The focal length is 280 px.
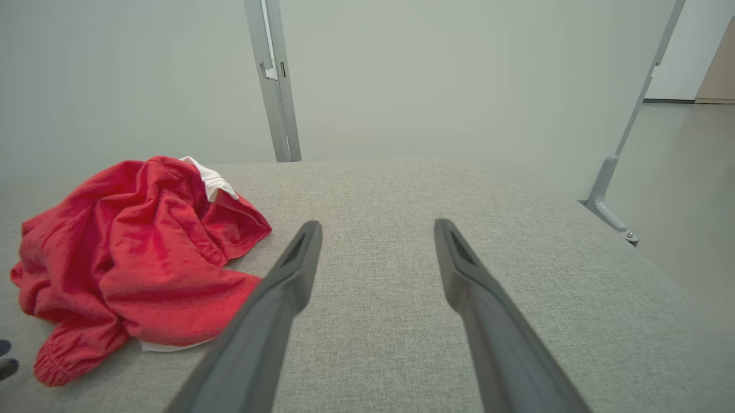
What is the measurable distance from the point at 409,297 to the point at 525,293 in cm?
10.3

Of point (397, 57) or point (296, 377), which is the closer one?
point (296, 377)

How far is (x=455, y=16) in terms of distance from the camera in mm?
668

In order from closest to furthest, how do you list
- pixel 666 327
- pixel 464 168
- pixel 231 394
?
pixel 231 394 < pixel 666 327 < pixel 464 168

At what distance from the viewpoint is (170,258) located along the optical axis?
197 millimetres

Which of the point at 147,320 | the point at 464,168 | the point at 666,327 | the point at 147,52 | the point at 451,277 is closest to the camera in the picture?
the point at 451,277

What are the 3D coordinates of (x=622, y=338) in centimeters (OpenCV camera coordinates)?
(20.2, 10.4, 21.4)

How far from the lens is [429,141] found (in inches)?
32.70

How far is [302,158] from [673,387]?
0.83 meters

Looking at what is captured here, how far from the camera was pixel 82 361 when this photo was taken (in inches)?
6.95

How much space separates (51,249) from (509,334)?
0.26m

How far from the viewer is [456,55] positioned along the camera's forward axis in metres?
0.71

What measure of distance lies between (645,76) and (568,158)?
0.28 m

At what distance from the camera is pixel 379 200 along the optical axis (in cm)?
37.2

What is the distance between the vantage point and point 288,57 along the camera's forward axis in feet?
2.30

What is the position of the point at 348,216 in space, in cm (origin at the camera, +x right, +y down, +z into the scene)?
(-2.2, 1.3, 34.0)

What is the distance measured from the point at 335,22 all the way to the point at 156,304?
698 millimetres

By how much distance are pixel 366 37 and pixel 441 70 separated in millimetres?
210

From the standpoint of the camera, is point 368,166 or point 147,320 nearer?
point 147,320

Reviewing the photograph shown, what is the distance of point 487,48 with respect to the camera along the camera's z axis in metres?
0.70

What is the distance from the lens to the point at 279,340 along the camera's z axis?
0.227 ft

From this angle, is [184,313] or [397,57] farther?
[397,57]

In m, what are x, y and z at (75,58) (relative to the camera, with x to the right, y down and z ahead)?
(-0.732, -0.373, 0.668)
